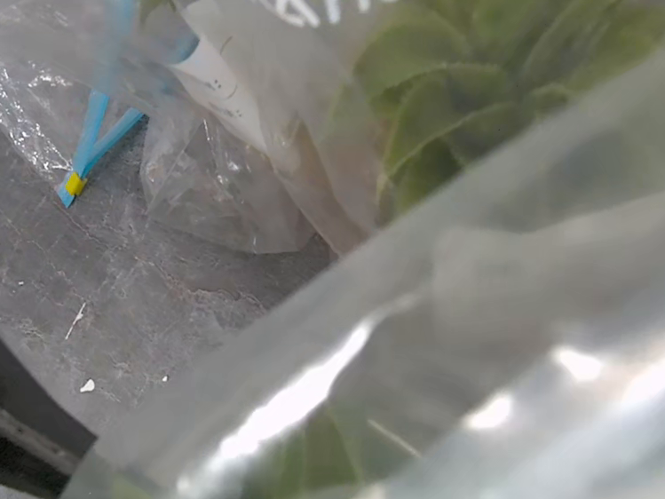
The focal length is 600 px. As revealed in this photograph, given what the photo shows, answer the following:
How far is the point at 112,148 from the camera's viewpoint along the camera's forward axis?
414 millimetres

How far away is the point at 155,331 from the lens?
0.356 metres

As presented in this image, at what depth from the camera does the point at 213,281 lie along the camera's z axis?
1.171ft

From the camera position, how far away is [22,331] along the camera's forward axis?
384 mm

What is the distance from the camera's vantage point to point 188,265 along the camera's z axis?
14.40 inches

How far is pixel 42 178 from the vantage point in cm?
42.6

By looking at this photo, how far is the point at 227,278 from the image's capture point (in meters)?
0.355

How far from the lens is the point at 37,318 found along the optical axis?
384 mm
